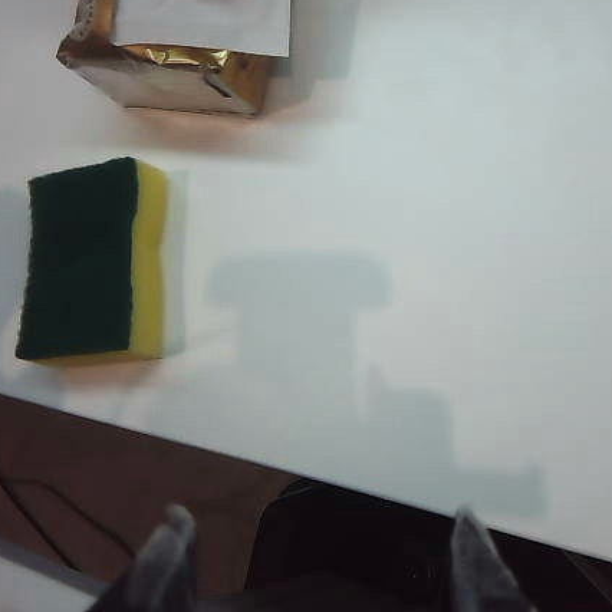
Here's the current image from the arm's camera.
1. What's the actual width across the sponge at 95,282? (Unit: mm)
About 71 mm.
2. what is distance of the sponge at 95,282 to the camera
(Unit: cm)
The depth is 33.6 cm.
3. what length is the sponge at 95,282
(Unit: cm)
My estimate is 10.4 cm.
